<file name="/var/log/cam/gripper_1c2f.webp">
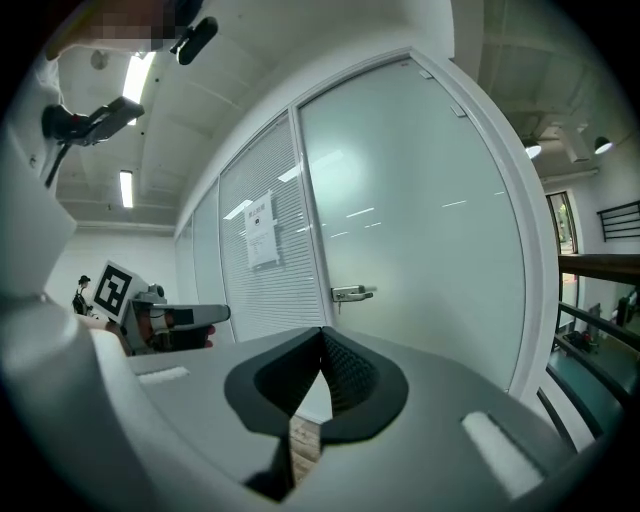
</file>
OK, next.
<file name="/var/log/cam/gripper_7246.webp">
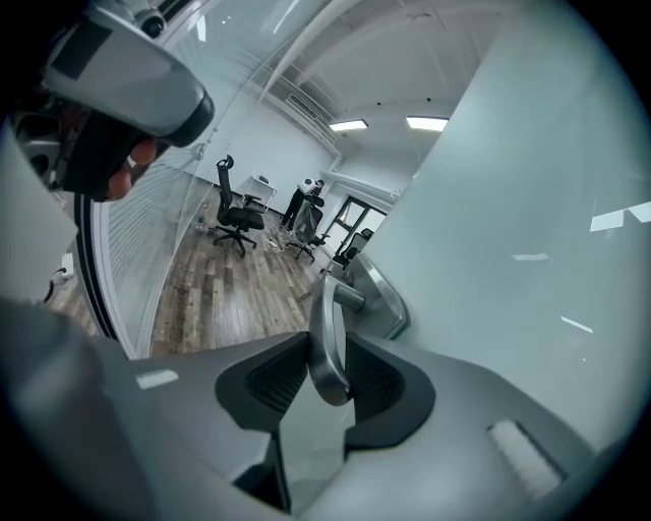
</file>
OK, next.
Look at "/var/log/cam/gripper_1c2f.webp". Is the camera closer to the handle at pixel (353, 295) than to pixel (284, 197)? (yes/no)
Yes

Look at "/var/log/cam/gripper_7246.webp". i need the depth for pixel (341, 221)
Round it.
Around 4.33 m

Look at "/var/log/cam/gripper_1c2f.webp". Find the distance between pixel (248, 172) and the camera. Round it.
Around 1.08 m

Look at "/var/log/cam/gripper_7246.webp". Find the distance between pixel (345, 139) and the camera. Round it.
Around 3.87 m

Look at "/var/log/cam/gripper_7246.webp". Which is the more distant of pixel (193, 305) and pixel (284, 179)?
Pixel (284, 179)

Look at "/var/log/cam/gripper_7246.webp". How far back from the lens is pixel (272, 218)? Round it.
Around 3.77 m

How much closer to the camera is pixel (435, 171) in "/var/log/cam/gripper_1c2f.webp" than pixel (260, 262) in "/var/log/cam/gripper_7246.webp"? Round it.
1.52 m

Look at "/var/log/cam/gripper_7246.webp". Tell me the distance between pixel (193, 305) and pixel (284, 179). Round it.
Around 3.94 m

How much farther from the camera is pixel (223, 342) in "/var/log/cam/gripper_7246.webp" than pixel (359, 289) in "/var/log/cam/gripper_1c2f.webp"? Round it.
0.23 m

